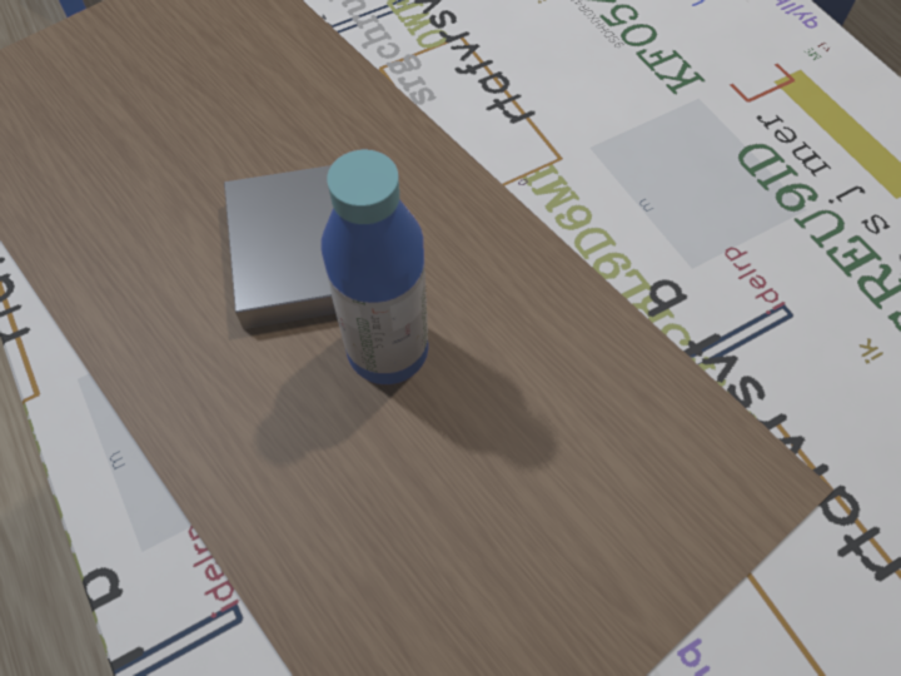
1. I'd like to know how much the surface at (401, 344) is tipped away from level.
90°
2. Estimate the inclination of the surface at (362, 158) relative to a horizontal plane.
0°
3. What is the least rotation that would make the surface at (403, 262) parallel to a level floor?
70°
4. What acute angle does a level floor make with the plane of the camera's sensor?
28°
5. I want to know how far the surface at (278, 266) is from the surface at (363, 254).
5 in
